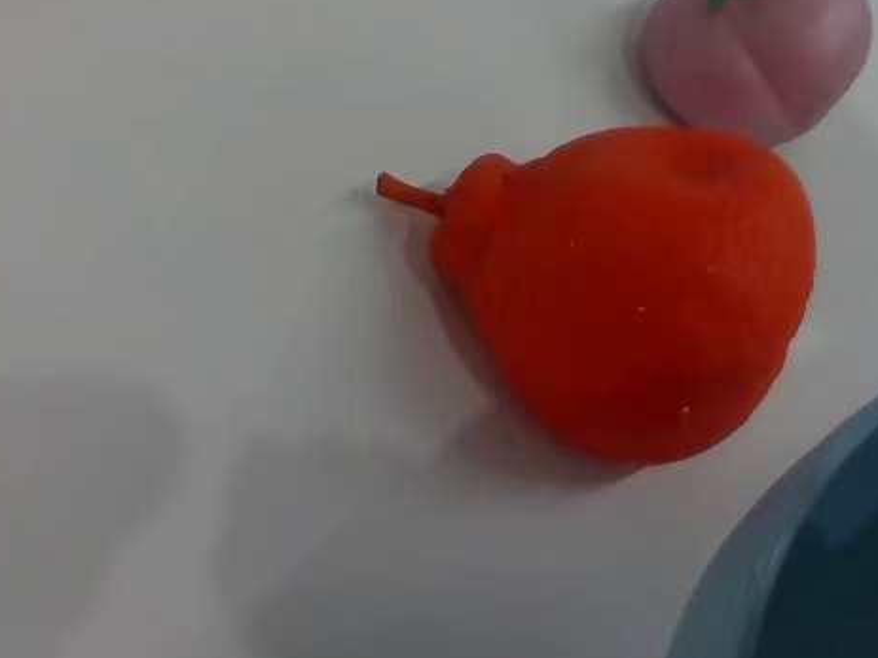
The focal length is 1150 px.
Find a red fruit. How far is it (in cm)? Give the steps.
Location: (628, 268)
Opposite edges: (477, 327), (812, 261)
Span in the image = sqrt((812 - 477)^2 + (327 - 261)^2) = 341 px
Physical span ≈ 7.5 cm
Depth = focal length * physical span / span in the image = 1150 * 7.5 / 341 = 25.3 cm
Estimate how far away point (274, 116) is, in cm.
31.4
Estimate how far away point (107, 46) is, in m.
0.31
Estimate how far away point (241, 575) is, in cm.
24.4
